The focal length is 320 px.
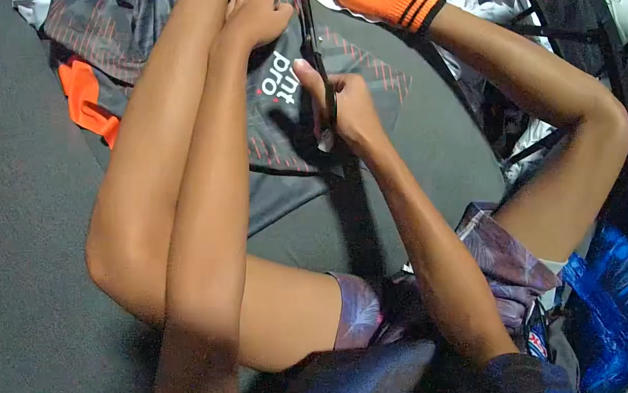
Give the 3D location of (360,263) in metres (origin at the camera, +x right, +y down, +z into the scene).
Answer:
(0.065, 0.093, 0.430)

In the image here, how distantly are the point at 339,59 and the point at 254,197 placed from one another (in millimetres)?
209

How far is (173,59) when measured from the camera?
0.922 feet

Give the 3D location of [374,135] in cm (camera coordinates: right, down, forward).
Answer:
(6.4, -6.3, 32.1)

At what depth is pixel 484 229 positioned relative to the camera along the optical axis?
1.369 ft

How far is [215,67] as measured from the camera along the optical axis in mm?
290

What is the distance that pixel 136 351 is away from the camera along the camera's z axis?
0.24m

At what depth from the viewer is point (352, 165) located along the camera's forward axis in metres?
0.40

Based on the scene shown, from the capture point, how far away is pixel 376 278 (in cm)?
43.2

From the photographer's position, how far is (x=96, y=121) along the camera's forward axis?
342 millimetres

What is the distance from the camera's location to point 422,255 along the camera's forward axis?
0.32 metres

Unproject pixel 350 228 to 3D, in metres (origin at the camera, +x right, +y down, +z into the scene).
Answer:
(0.049, 0.043, 0.419)

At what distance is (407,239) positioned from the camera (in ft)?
1.08
